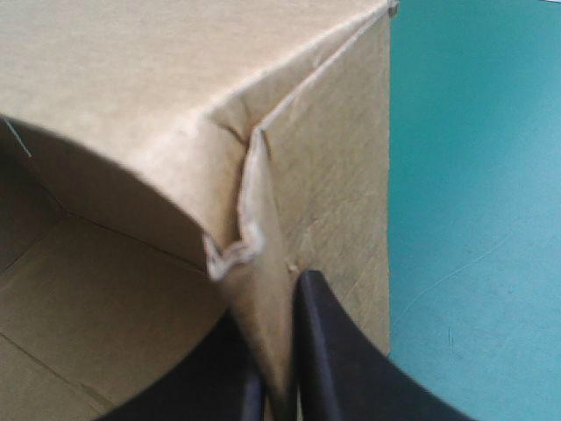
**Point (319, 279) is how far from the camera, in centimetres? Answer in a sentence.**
I'd estimate 11.4 centimeters.

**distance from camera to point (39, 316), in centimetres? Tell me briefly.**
Around 24.8 centimeters.

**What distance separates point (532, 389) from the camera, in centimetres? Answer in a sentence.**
The camera is 20.4 centimeters from point (532, 389).

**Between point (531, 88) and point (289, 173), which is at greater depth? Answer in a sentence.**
My answer is point (531, 88).

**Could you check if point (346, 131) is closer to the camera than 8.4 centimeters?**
No

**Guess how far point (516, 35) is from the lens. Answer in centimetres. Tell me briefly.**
Looks like 36.8 centimeters.

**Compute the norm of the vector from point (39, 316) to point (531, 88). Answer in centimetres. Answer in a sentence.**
It comes to 36.4 centimeters.

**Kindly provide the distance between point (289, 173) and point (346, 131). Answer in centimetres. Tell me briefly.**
Somewhere around 2.7 centimeters.

